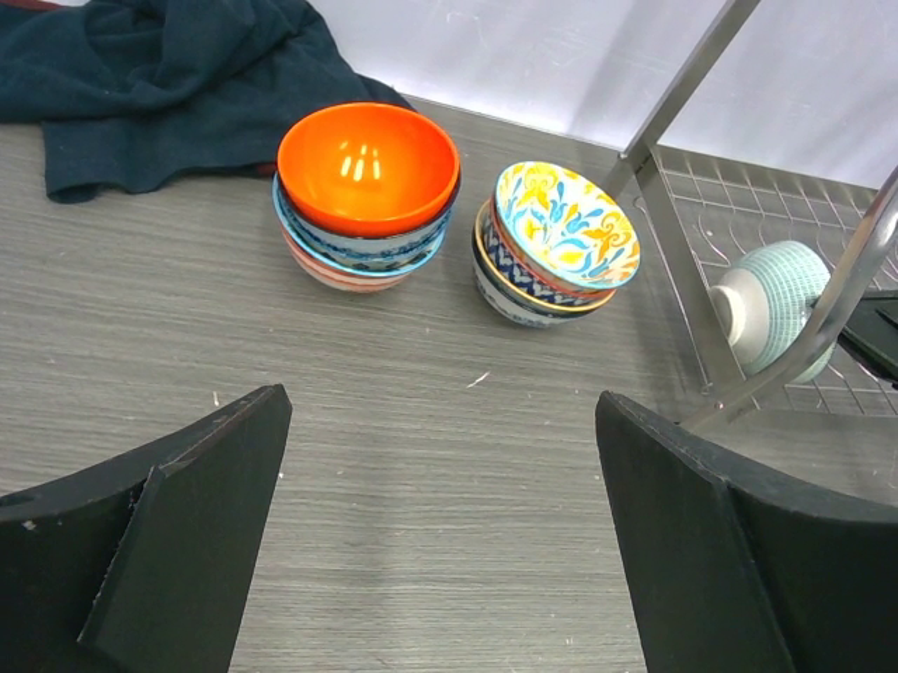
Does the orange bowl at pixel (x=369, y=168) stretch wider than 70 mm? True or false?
True

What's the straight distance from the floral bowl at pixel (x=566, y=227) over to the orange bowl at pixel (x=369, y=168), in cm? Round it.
17 cm

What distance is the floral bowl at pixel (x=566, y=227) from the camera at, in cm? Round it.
45 cm

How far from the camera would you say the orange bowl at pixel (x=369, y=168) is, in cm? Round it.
37 cm

